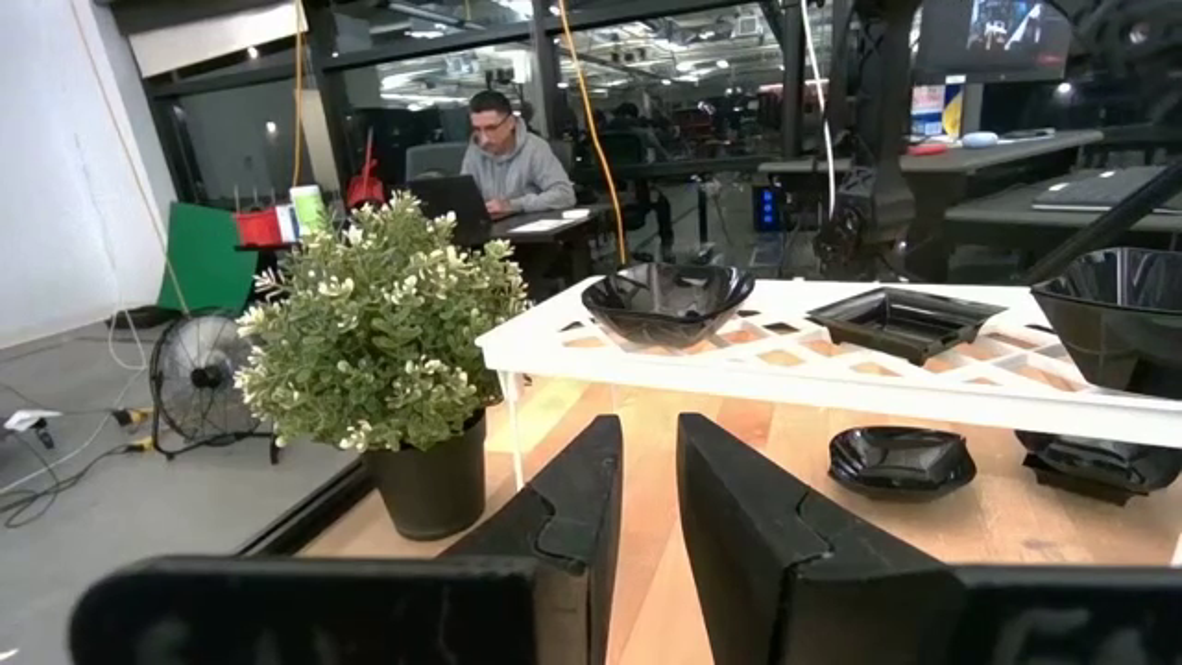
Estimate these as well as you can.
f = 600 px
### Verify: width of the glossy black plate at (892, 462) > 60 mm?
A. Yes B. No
A

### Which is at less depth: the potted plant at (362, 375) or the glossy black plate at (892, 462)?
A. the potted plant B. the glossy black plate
A

